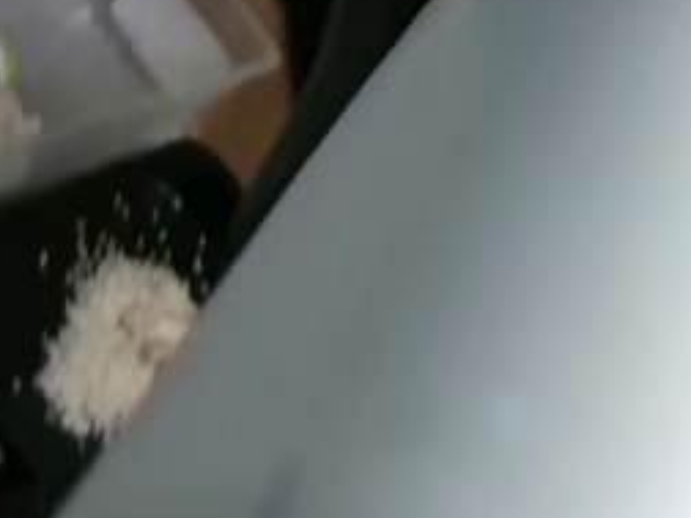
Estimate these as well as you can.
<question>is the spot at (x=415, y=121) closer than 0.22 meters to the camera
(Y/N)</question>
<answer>Y</answer>
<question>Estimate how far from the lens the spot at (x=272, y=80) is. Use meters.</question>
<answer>0.856 meters</answer>
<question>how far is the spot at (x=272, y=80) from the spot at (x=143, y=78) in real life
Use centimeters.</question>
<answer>19.6 centimeters</answer>
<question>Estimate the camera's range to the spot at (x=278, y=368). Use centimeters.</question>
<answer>7.7 centimeters</answer>
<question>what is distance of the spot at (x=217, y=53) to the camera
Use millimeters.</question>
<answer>653 millimeters</answer>
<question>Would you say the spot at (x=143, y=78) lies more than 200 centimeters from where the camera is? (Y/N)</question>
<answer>N</answer>
